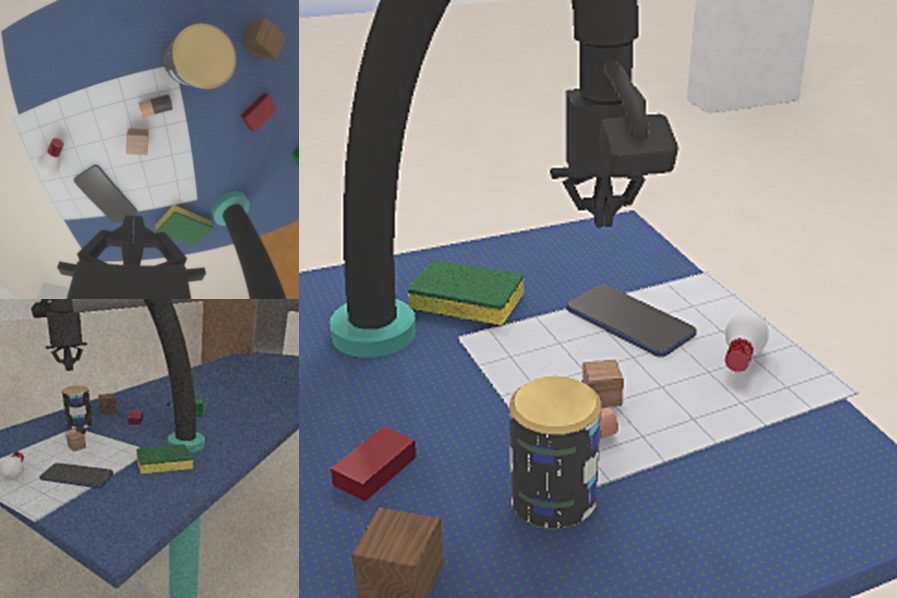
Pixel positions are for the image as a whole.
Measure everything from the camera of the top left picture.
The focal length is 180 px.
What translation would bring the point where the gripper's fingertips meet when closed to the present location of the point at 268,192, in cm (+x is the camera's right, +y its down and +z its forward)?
(31.1, 4.7, 23.6)

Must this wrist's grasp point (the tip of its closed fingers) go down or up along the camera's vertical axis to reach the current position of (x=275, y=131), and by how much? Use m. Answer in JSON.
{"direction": "up", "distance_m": 0.097}

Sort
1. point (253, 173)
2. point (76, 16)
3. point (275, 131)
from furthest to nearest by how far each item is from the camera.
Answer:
1. point (253, 173)
2. point (275, 131)
3. point (76, 16)

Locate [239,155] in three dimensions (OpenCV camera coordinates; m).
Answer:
(0.183, 0.013, 0.338)

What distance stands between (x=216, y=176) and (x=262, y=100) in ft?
0.581

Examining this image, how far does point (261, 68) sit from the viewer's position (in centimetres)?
27.1

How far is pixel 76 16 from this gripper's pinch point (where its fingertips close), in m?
0.318

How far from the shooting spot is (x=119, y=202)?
14.31 inches

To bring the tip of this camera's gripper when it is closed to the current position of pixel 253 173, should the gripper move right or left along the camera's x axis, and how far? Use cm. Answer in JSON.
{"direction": "right", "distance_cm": 24.4}

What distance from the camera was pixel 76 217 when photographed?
1.291ft

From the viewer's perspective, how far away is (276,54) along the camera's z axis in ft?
0.706

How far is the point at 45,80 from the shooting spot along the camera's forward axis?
0.903 feet

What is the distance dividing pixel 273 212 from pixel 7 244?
2.882 m

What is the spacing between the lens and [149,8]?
9.23 inches

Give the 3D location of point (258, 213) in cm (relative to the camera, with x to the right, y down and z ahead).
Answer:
(29.3, 16.8, 40.5)

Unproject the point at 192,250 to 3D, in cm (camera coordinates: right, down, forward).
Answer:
(12.4, 28.4, 45.1)

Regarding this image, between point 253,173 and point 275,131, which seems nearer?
point 275,131

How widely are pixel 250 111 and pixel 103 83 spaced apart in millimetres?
260

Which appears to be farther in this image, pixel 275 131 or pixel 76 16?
pixel 275 131

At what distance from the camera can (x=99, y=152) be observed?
1.077ft

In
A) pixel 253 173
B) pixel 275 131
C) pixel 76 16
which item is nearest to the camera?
pixel 76 16

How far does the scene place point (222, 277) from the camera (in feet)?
6.426

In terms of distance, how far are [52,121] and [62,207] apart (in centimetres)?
20.7

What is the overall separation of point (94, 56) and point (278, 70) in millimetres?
345

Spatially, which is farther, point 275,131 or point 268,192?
point 268,192

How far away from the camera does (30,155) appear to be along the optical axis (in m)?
0.329

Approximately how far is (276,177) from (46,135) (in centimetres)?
51.6
